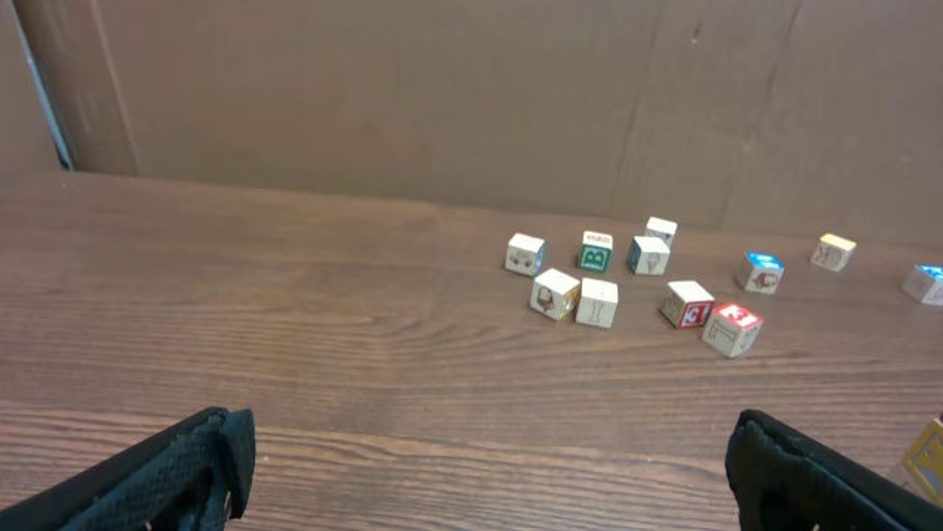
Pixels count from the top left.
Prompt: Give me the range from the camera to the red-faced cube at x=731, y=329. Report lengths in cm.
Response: Its depth is about 38.9 centimeters.

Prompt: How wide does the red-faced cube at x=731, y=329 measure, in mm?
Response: My estimate is 39 millimeters.

